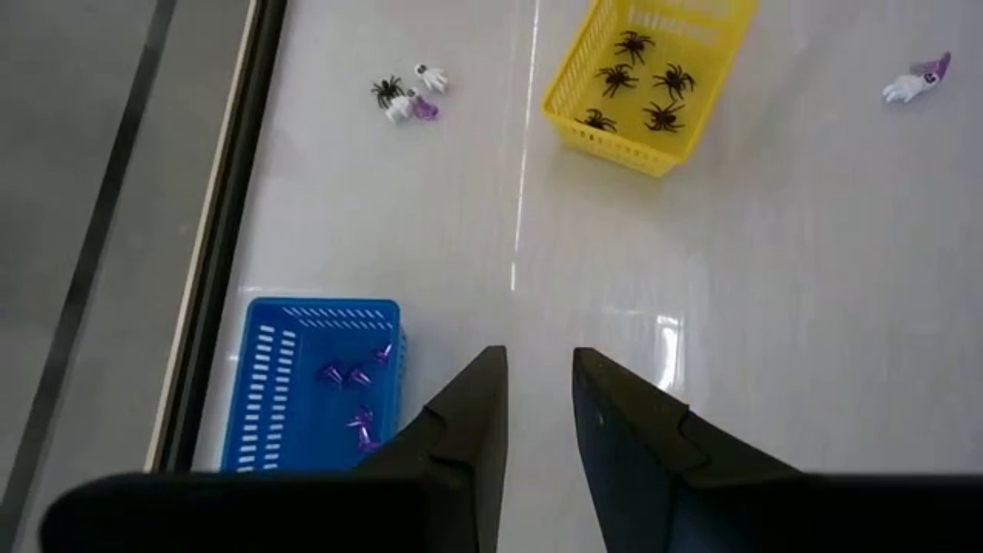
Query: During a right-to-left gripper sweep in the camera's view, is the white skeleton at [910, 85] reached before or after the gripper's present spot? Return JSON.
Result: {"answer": "before"}
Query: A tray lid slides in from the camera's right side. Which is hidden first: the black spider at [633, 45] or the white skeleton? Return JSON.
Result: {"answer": "the white skeleton"}
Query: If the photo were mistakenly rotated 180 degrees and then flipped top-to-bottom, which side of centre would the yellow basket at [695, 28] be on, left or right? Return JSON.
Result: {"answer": "left"}
